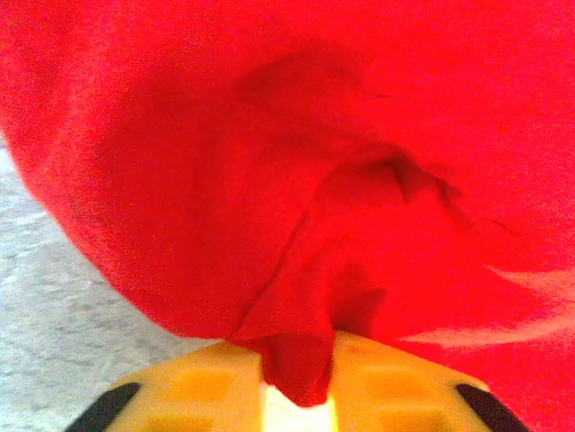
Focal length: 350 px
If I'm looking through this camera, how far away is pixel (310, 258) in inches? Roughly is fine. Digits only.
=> 3
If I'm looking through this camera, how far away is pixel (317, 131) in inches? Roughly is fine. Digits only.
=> 3
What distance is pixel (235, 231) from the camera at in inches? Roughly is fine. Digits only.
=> 3
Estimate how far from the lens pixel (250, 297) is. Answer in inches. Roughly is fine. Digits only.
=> 3
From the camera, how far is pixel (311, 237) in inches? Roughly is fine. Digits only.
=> 3
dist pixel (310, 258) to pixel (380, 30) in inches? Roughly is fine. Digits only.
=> 2
